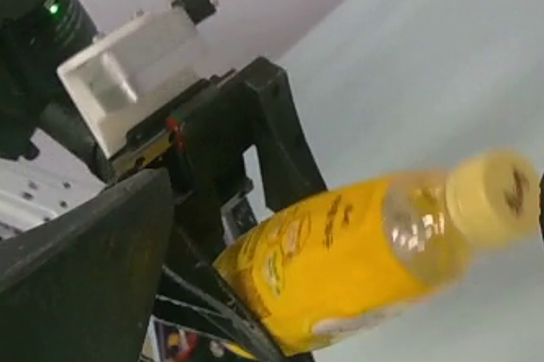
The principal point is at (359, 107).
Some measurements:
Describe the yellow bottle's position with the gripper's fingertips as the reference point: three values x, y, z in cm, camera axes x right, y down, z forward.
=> (-0.8, 4.4, 10.3)
